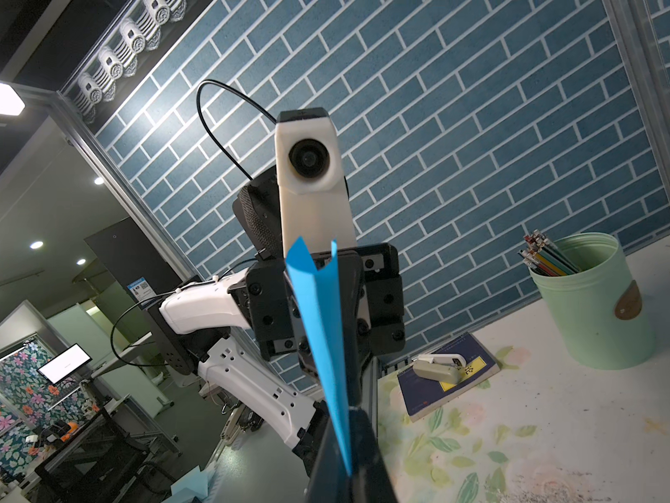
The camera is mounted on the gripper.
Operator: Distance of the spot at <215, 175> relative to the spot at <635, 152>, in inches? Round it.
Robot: 35 inches
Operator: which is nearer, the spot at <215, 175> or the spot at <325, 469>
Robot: the spot at <325, 469>
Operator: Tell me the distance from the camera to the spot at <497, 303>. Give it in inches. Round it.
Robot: 27 inches
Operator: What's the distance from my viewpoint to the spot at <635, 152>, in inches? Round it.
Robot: 22 inches
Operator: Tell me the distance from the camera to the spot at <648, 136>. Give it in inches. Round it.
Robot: 21 inches
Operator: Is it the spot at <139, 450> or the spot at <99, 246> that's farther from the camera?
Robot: the spot at <139, 450>
